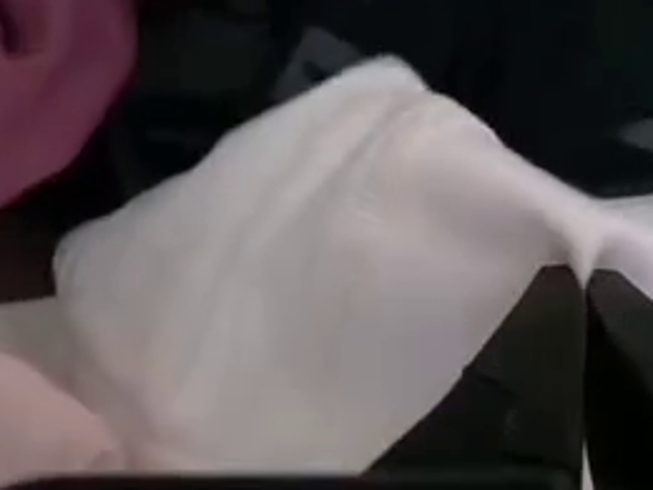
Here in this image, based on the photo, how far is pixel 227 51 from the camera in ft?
0.487

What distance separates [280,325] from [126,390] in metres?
0.027

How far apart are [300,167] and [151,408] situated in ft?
0.145

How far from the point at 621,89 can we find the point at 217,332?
0.340ft

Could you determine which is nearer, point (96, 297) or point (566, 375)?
point (566, 375)

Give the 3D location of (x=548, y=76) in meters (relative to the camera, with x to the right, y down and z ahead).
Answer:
(0.049, -0.037, 0.173)

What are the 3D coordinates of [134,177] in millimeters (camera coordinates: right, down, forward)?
(-31, -12, 145)

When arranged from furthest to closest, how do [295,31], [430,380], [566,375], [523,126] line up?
[523,126] → [295,31] → [430,380] → [566,375]

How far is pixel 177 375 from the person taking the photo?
138 millimetres

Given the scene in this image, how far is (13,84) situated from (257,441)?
64 mm

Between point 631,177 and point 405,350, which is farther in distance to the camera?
point 631,177

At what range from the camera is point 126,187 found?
14.5cm

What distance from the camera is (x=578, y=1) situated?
168 mm

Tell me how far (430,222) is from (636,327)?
0.047 m

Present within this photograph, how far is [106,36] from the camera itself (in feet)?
0.429

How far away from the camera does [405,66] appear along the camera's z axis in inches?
6.01

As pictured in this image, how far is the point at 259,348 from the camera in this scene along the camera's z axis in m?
0.134

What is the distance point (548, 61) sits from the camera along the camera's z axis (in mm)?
172

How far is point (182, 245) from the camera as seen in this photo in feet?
0.456

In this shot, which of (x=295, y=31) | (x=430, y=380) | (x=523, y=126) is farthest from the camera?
(x=523, y=126)

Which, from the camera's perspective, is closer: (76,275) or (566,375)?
(566,375)

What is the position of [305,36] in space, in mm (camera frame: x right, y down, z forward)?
(-3, -37, 147)
